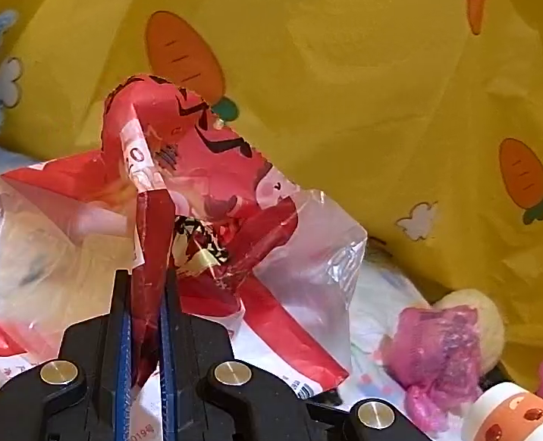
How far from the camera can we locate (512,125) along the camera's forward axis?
645 millimetres

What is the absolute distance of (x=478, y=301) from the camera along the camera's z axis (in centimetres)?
64.3

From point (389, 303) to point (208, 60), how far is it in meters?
0.367

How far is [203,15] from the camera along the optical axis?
493 mm

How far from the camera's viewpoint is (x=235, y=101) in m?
0.553

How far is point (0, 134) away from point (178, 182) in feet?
1.324

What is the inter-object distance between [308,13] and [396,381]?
40.3 centimetres

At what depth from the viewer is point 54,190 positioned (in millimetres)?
134

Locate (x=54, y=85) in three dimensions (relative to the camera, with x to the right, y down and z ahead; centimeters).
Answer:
(-21.0, -13.4, 40.5)

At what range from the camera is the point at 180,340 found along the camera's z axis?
0.086 metres

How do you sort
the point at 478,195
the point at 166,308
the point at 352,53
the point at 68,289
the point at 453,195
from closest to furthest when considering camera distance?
1. the point at 166,308
2. the point at 68,289
3. the point at 352,53
4. the point at 453,195
5. the point at 478,195

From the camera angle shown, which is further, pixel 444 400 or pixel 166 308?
pixel 444 400

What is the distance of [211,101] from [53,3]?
0.760 ft

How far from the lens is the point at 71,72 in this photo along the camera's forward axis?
0.401 meters

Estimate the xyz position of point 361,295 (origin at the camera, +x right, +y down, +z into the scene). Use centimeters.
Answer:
(11.0, 9.0, 54.4)

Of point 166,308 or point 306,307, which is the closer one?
point 166,308

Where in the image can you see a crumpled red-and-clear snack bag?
(197, 174)

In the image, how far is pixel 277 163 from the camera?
0.568 m
